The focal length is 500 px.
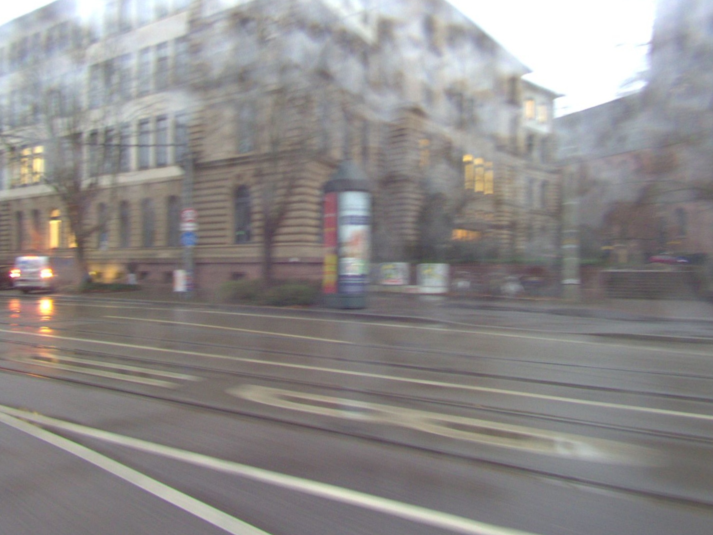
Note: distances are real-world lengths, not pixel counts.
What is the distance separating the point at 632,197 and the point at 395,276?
17825 millimetres

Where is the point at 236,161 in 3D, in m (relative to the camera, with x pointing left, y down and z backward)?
(6.36, -5.41, -25.97)

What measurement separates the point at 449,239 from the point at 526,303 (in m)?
6.58

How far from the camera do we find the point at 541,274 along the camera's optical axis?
22.4 meters

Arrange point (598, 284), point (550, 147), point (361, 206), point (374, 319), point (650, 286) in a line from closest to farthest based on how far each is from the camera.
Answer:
point (374, 319) < point (361, 206) < point (598, 284) < point (650, 286) < point (550, 147)

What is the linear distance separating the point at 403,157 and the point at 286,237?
10867mm

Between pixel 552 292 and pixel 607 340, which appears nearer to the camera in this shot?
pixel 607 340

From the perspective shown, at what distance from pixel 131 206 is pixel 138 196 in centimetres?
82

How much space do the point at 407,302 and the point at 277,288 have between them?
542 centimetres

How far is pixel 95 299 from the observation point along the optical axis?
2187 cm

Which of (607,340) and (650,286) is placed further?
(650,286)

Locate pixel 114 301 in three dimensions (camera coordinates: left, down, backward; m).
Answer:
(10.56, 1.43, -21.27)

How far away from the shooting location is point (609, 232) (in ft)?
68.2

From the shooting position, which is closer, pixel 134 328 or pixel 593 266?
pixel 134 328

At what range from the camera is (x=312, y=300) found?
18120 mm

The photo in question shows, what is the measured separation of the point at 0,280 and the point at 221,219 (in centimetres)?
1412

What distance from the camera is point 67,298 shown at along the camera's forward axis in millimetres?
22775

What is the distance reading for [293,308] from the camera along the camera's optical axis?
17.1m

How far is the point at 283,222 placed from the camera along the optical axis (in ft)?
60.2

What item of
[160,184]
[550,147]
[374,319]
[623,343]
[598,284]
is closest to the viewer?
[623,343]

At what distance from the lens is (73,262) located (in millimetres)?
27247

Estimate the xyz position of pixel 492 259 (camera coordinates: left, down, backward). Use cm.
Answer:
(-627, -35, -2348)

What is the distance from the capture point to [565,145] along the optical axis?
21.2 m
